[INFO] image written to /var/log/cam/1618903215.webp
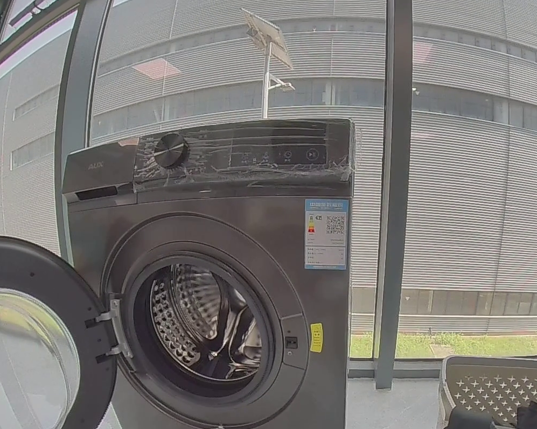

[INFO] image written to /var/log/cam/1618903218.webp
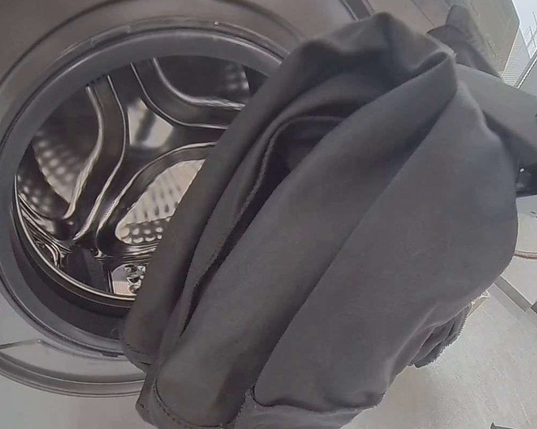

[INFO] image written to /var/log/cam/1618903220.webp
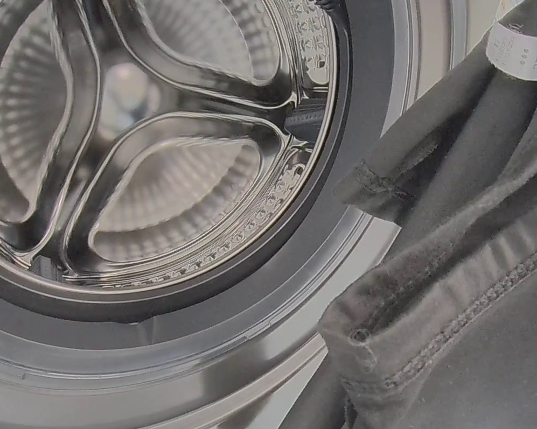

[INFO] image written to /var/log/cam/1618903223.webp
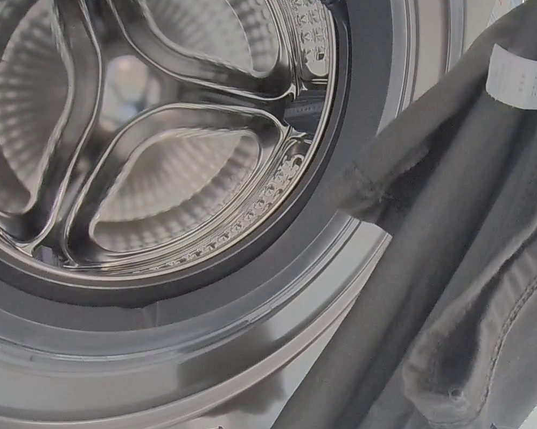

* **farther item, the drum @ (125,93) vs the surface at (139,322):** the drum @ (125,93)
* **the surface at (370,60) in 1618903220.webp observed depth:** 7.6 inches
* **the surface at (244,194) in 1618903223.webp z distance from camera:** 19.9 inches
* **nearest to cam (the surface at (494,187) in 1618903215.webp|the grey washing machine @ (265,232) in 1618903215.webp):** the grey washing machine @ (265,232) in 1618903215.webp
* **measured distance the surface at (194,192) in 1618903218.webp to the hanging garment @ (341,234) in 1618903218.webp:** 3.0 inches
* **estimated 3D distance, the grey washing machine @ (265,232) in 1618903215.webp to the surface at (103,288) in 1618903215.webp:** 15.0 inches
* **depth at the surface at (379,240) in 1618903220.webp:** 9.2 inches
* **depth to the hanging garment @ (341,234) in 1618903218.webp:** 4.0 inches
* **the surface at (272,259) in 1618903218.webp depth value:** 4.3 inches
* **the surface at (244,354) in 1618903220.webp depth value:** 7.6 inches
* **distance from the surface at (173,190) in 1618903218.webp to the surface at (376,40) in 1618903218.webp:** 19.6 inches
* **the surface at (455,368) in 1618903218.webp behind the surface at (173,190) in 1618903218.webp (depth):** 10.1 inches
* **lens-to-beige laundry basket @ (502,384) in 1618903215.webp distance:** 17.5 inches
